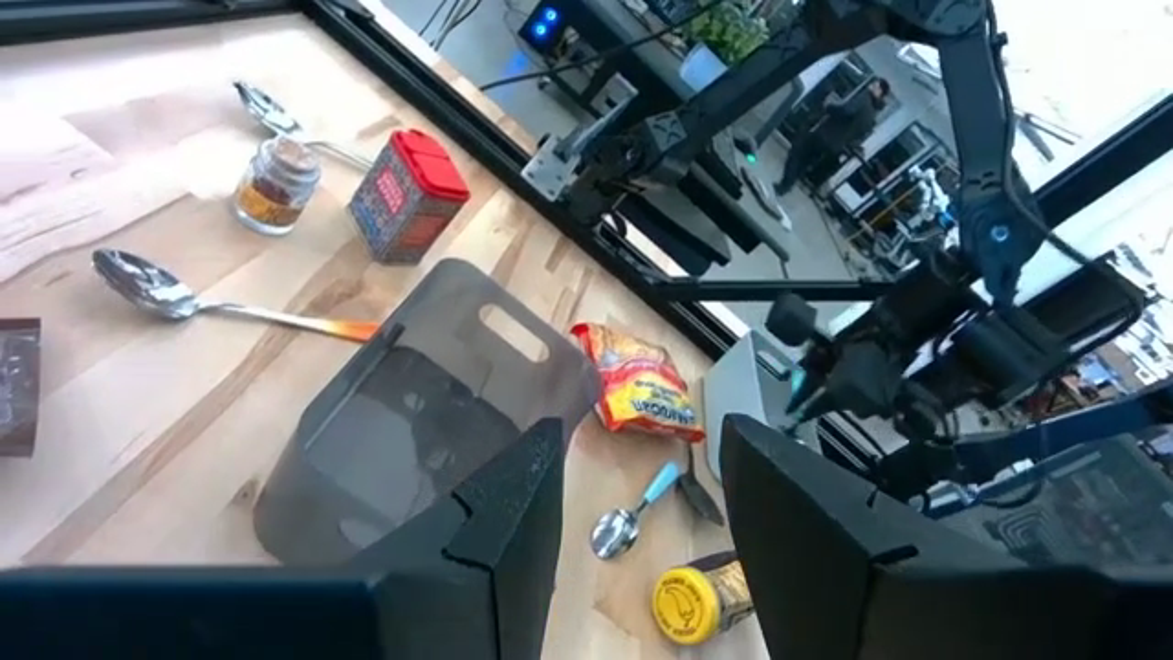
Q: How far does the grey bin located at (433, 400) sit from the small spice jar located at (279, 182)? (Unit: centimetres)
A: approximately 17.2cm
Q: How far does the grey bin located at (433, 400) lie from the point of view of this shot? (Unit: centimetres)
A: approximately 40.8cm
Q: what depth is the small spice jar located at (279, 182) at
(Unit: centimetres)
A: approximately 37.9cm
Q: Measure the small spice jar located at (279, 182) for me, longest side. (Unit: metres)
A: approximately 0.065m
